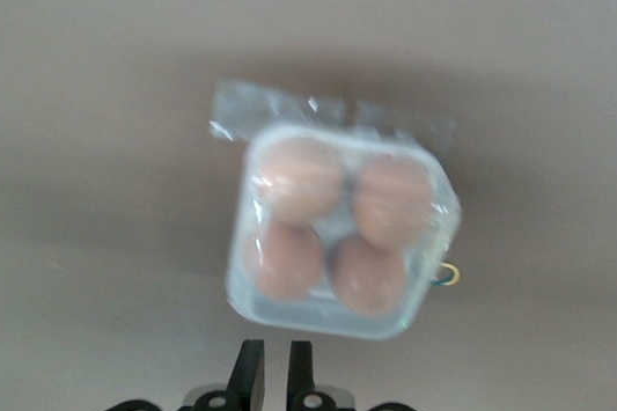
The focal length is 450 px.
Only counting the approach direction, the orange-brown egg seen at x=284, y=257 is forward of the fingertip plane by 0.061m.
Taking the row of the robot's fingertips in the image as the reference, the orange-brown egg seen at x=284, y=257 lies above it.
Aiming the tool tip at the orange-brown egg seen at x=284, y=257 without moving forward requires 0.000m right and 0.028m up.
